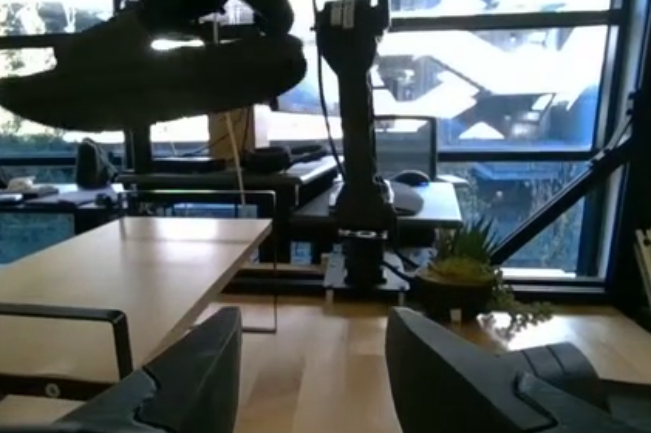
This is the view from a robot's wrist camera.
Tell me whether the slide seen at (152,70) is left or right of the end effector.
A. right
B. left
B
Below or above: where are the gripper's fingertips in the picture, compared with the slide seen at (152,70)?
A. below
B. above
A
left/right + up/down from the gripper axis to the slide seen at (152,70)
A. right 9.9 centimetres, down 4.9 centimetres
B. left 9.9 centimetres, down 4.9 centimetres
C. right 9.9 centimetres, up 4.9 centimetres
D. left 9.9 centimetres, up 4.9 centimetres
D
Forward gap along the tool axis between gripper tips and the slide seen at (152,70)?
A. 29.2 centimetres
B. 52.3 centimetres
A
